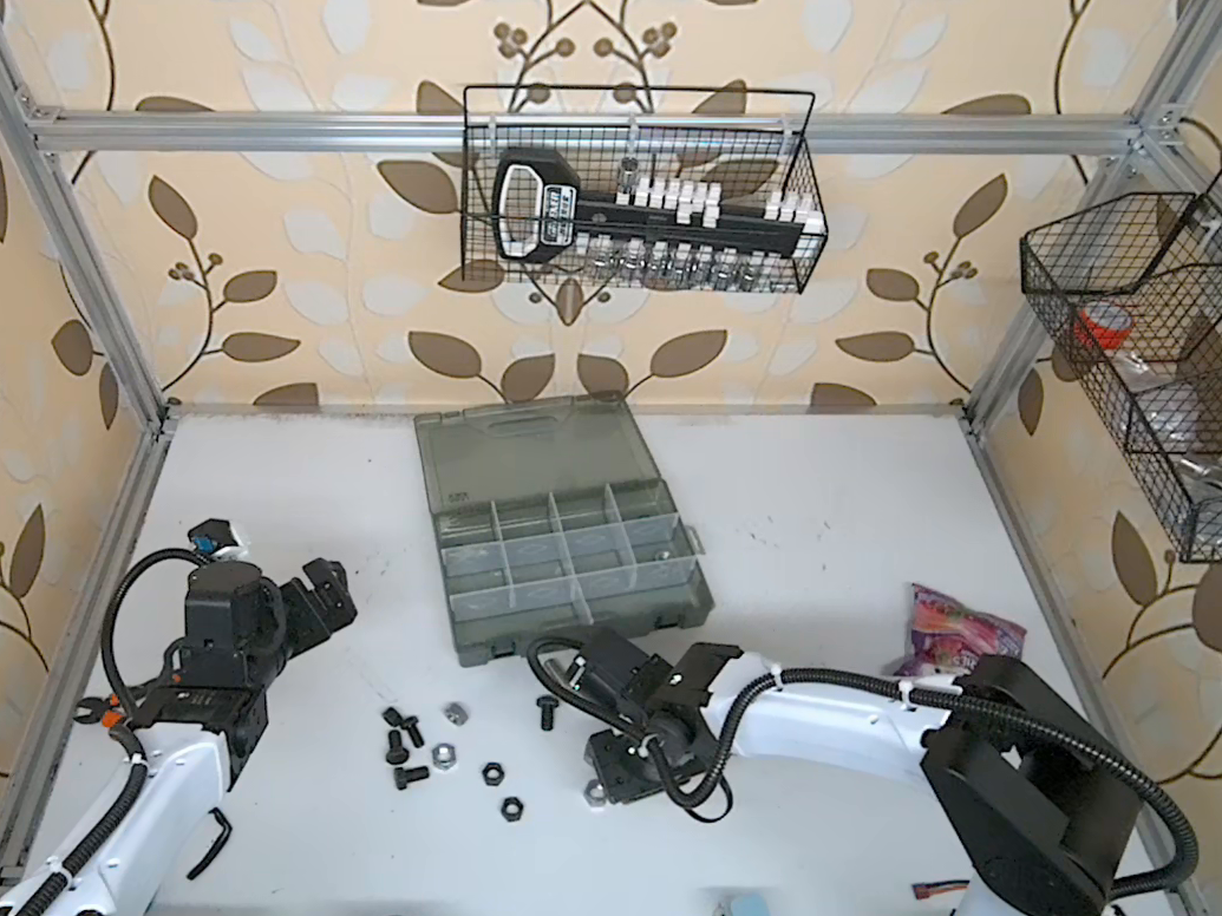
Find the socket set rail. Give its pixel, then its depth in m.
(639, 231), 0.858 m
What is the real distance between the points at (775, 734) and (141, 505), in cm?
88.8
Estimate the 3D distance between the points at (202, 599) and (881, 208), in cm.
86.7
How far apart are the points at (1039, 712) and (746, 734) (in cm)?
18.5
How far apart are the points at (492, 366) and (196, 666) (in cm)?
66.5
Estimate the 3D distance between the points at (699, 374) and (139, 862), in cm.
94.6
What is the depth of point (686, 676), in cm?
66.6
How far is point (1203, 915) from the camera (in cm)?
85.6
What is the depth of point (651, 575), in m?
1.02
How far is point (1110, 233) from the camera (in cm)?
94.8
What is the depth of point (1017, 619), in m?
1.02
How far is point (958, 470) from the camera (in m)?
1.18
